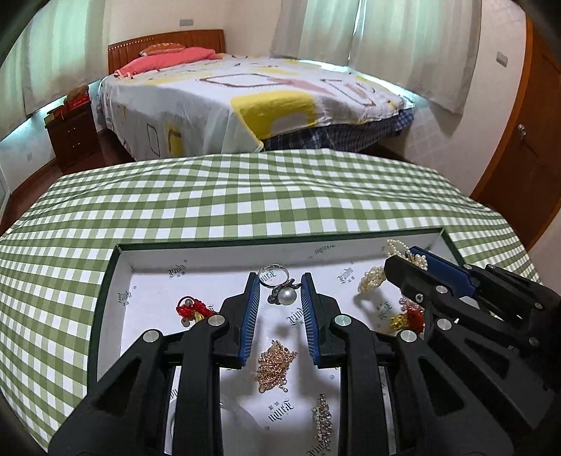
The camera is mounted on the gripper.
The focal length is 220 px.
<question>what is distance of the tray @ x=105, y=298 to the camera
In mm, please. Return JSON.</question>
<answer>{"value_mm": 113}</answer>
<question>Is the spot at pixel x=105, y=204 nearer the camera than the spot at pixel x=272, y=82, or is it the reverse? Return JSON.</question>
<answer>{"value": "spot at pixel x=105, y=204"}</answer>
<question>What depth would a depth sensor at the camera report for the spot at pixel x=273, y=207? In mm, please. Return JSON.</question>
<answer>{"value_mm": 227}</answer>
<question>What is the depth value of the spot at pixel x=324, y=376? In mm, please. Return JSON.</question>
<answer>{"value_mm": 124}</answer>
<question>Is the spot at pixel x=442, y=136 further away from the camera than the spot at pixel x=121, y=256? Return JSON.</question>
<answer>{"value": true}</answer>
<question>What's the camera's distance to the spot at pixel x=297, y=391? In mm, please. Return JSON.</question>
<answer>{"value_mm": 115}</answer>
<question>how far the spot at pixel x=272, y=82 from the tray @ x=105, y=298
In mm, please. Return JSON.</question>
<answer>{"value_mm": 581}</answer>
